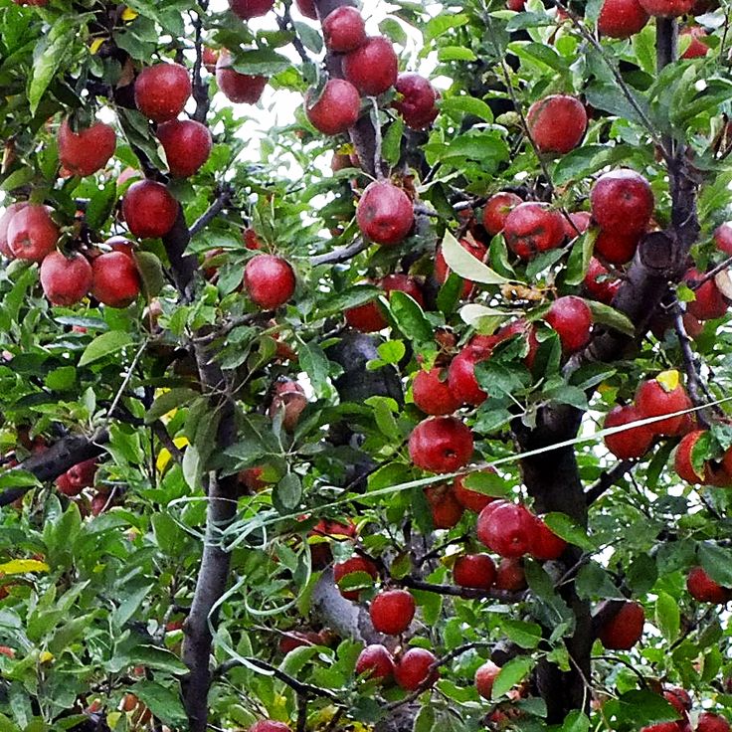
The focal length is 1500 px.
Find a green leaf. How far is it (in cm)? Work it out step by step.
Location: (467, 263)
Edges: (442, 244), (502, 283)
Size in the image = sqrt((502 - 442)^2 + (283 - 244)^2) = 72 px
Physical size: about 8.0 cm
Distance = focal length * physical size / size in the image = 1500 * 8.0 / 72 = 166.7 cm
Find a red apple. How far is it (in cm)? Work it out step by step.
Location: (441, 445)
Edges: (409, 449), (471, 441)
Size in the image = sqrt((471 - 409)^2 + (449 - 441)^2) = 63 px
Physical size: about 7.3 cm
Distance = focal length * physical size / size in the image = 1500 * 7.3 / 63 = 173.8 cm
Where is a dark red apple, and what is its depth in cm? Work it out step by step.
Location: (557, 123)
Edges: (534, 142), (581, 102)
Size in the image = sqrt((581 - 534)^2 + (142 - 102)^2) = 62 px
Physical size: about 7.3 cm
Distance = focal length * physical size / size in the image = 1500 * 7.3 / 62 = 176.6 cm
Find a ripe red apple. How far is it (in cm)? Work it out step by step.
Location: (467, 369)
Edges: (460, 401), (480, 335)
Size in the image = sqrt((480 - 460)^2 + (401 - 335)^2) = 69 px
Physical size: about 7.6 cm
Distance = focal length * physical size / size in the image = 1500 * 7.6 / 69 = 165.2 cm
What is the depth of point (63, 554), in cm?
189.1
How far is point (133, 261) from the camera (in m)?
1.793
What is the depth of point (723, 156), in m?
1.554
